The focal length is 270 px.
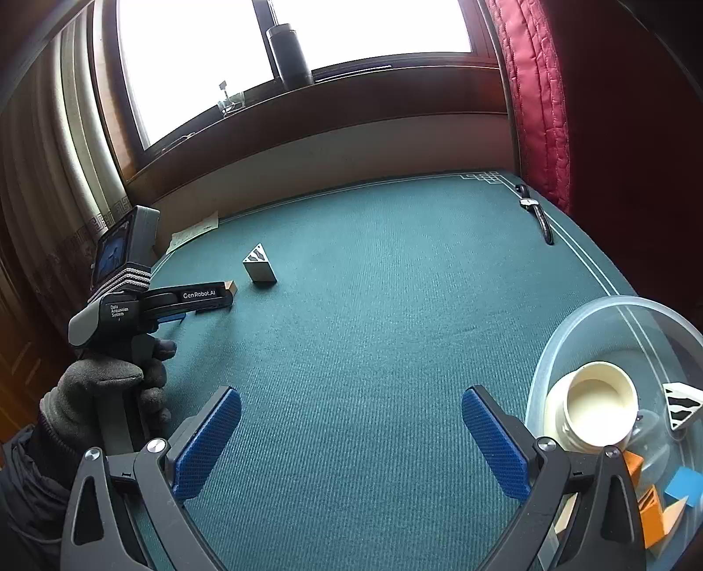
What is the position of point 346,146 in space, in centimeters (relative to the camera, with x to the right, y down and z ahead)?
(-1.3, -33.6, 49.2)

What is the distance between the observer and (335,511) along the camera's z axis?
12.2 cm

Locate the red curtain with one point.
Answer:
(534, 97)

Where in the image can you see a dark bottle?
[290,55]

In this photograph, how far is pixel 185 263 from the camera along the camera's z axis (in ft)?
1.424

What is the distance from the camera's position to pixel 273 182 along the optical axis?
55.0cm

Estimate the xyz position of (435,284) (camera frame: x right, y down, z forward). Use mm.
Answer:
(76, -22, 242)

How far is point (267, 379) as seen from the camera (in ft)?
0.672

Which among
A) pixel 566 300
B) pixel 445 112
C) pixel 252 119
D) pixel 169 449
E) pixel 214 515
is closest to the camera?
pixel 169 449

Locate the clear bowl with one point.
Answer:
[585, 325]

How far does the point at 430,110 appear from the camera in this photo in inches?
16.61

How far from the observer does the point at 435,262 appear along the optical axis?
10.52 inches

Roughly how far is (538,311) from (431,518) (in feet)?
0.584

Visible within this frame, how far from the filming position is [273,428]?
171 mm

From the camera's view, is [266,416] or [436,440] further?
[266,416]

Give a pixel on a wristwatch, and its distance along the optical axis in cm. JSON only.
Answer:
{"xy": [536, 211], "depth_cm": 27.2}

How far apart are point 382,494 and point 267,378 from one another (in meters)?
0.127

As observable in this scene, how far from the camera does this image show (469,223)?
0.309 m

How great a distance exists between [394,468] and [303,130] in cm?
59.2

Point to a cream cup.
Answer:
[600, 406]

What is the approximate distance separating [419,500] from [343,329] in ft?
0.483

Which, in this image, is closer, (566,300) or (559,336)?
(559,336)
